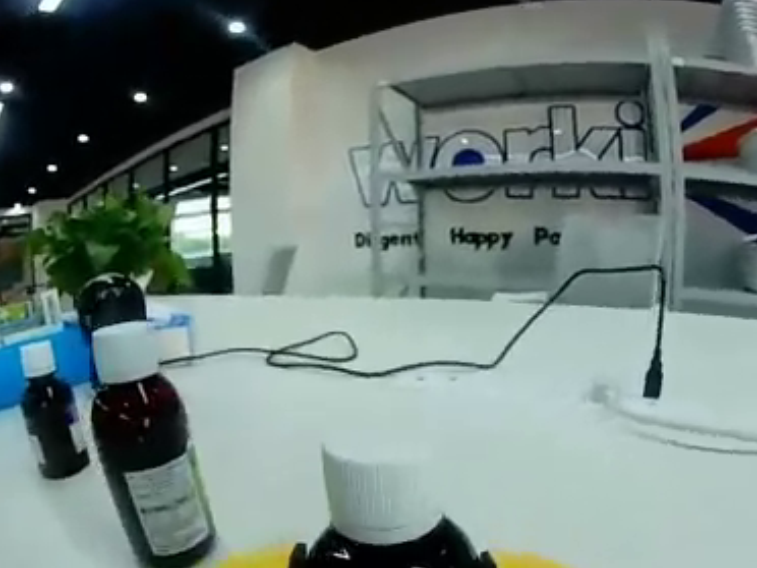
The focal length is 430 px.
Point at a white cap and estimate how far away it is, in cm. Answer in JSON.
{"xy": [379, 499], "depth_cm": 8.3}
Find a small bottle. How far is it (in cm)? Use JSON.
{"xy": [49, 408], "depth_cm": 22.7}
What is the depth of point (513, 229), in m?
2.440
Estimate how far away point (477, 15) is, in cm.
220.0
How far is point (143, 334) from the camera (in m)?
0.160
